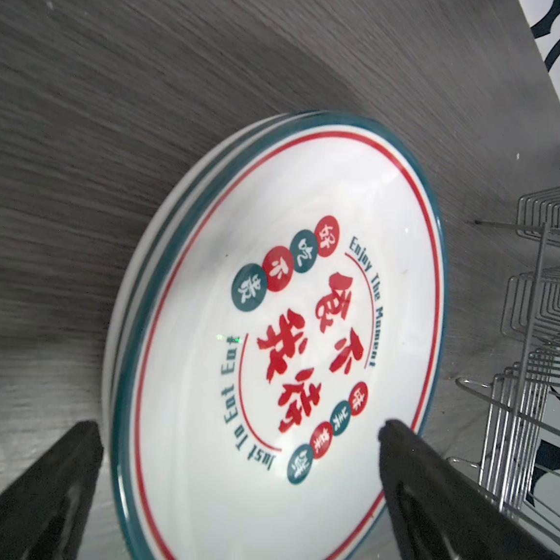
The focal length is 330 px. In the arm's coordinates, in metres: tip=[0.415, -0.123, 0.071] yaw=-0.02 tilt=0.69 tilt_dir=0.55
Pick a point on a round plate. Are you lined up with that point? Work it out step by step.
Round plate: pixel (283, 346)
Where the gripper would land if lowered straight down: (190, 402)
Offset right in the image ≈ 0.051 m
Offset up in the image ≈ 0.005 m
Image right, in the arm's axes = (cos(yaw), sin(yaw)) = (cos(-0.02), sin(-0.02)) = (1.000, -0.020)
Image up, in the arm's axes = (-sin(yaw), cos(yaw)) = (0.020, 1.000)
Move = offset right · image right + offset up · image up = 0.051 · (1.000, -0.020) + 0.005 · (0.020, 1.000) = (0.051, 0.004) m
Target = tip + move = (0.415, -0.123) + (0.051, 0.004) = (0.466, -0.119) m
Length of the move = √(0.051² + 0.004²) = 0.051 m
Lined up (within 0.02 m)? 0.051 ≥ 0.02, so no
